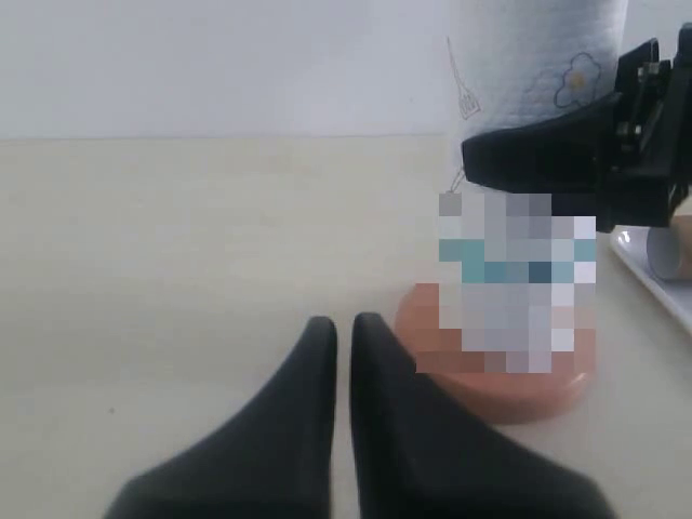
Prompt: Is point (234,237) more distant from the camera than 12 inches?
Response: yes

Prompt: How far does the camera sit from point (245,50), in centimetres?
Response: I'd estimate 61.9 centimetres.

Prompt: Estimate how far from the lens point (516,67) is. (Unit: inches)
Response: Roughly 8.4 inches.

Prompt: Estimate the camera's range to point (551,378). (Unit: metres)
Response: Looks like 0.315 metres.

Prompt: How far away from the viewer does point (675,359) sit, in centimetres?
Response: It's roughly 35.6 centimetres from the lens.

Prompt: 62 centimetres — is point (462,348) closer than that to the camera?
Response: yes

